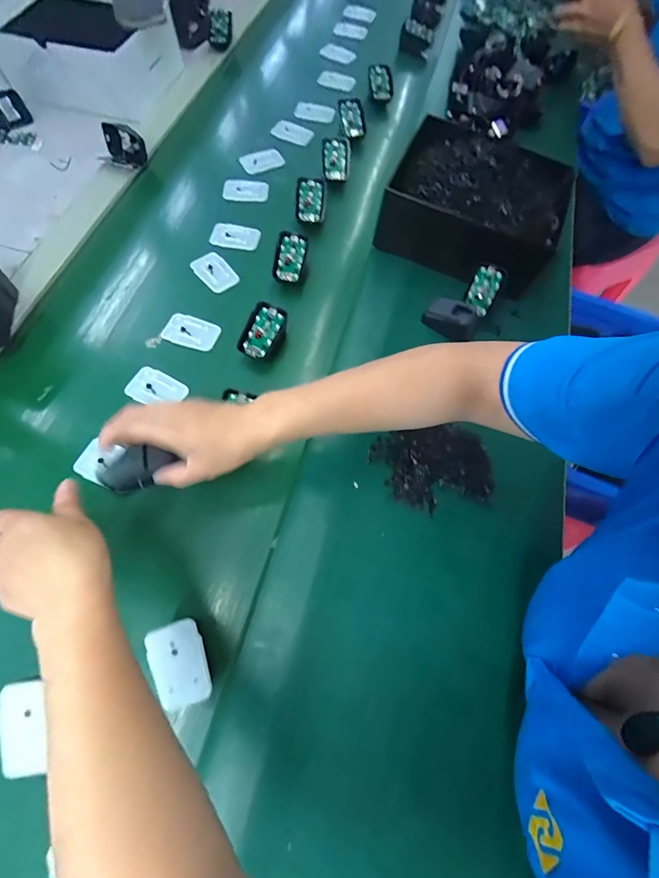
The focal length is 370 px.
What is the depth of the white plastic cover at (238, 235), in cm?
54.6
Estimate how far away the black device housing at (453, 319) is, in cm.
48.7
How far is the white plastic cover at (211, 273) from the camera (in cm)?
51.9
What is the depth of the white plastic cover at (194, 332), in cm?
48.0
